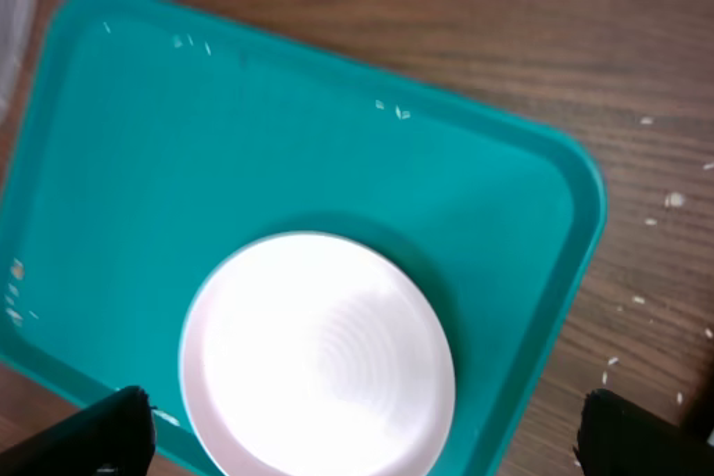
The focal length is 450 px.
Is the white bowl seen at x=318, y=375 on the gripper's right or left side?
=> left
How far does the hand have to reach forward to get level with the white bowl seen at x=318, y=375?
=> around 17.2 centimetres
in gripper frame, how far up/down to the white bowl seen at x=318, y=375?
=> 13.6 centimetres down
